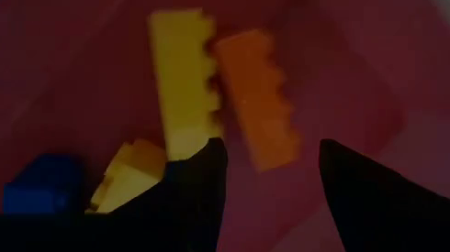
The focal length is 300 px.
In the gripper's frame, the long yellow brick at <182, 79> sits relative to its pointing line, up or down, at 0.02 metres up.
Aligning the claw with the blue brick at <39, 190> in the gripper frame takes 0.10 metres to the left and 0.03 metres down.
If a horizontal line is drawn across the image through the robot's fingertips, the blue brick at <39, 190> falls below it.
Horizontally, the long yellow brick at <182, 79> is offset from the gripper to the left.
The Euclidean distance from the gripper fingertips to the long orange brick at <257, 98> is 0.03 metres.
